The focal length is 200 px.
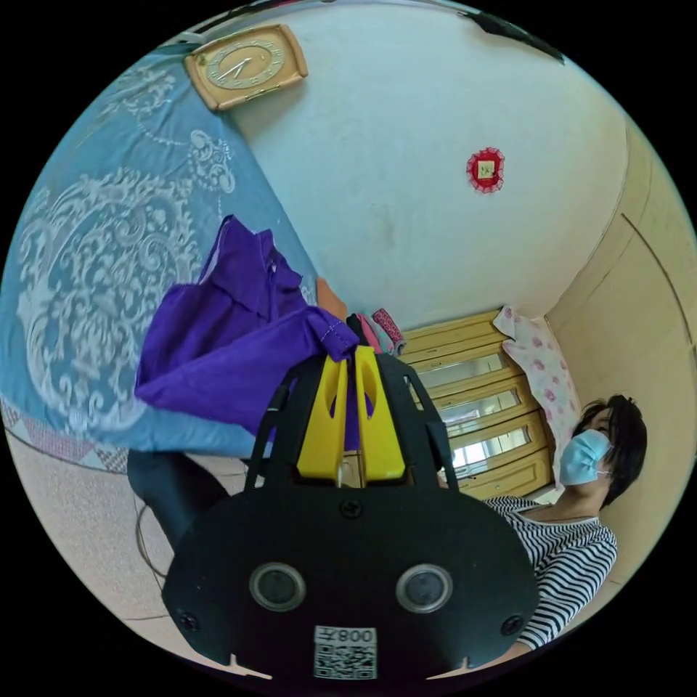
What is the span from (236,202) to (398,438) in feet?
2.671

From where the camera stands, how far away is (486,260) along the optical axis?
57.36 inches

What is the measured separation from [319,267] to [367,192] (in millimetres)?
641

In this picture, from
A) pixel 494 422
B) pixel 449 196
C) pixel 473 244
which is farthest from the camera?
pixel 494 422

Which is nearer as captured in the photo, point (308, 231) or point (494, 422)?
point (308, 231)

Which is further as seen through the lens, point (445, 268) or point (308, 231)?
point (445, 268)

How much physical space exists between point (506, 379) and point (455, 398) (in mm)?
671

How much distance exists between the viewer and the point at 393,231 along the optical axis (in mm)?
1206

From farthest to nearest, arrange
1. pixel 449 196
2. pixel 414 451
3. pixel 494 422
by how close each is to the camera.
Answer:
1. pixel 494 422
2. pixel 449 196
3. pixel 414 451

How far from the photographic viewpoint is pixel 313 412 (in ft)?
0.271

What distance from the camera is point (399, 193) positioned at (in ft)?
3.134

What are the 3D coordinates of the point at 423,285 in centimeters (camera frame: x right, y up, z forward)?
(67.7, 63.8, 174.8)

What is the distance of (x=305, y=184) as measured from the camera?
33.67 inches

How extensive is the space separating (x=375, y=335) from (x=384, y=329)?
0.382 feet

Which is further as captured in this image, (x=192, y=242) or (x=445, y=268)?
(x=445, y=268)

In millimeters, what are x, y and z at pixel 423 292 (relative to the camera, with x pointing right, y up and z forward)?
(707, 597, 1839)

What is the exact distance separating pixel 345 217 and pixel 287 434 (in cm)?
133.5

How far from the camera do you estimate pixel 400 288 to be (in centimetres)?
175.3

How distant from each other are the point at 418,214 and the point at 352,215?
0.429 metres

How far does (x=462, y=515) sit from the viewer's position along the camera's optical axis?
4.3cm

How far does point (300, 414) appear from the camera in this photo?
8.1cm

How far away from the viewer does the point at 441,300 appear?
6.459 feet

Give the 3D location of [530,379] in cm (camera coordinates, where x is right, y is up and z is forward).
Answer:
(195.7, -26.1, 169.4)
